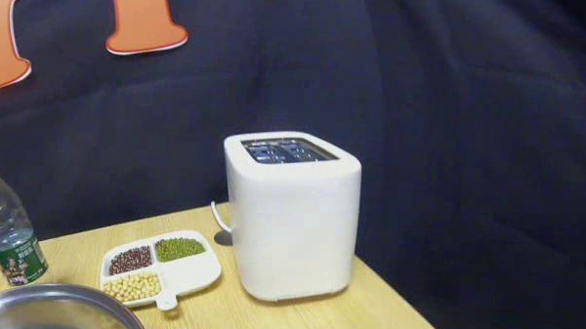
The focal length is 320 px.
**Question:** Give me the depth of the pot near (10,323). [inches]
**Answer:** 6.5 inches.

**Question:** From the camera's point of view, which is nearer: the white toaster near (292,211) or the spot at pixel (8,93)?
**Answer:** The white toaster near (292,211).

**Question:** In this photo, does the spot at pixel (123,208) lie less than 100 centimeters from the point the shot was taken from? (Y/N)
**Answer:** Y.

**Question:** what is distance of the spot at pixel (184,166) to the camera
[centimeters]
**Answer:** 60.2 centimeters.

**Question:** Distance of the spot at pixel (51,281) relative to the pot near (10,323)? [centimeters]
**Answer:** 9.4 centimeters.

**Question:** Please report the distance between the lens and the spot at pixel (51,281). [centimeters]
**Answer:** 25.7 centimeters.

